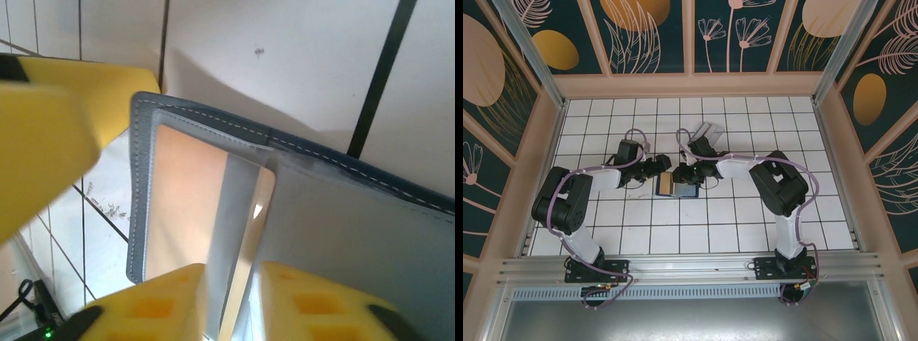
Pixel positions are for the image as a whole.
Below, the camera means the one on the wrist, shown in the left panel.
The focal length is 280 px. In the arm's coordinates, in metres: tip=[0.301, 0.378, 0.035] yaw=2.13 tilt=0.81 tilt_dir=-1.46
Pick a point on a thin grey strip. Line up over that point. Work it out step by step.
Thin grey strip: pixel (231, 234)
Spot straight below the gripper: (257, 263)
Offset right in the image ≈ -0.011 m
Offset up in the image ≈ 0.009 m
Image right, in the arm's axes = (cos(yaw), sin(yaw)) = (cos(2.13), sin(2.13)) = (-0.531, 0.848)
Image up, in the arm's axes = (-sin(yaw), cos(yaw)) = (-0.848, -0.531)
Move = offset right × image right + offset up × image up = -0.011 × (-0.531, 0.848) + 0.009 × (-0.848, -0.531) = (-0.002, -0.014) m
New position = tip + move = (0.301, 0.378) + (-0.002, -0.014) = (0.299, 0.364) m
Length of the move = √((-0.002)² + (-0.014)²) = 0.014 m
Lined up to begin with (within 0.02 m)? 0.014 < 0.02, so yes
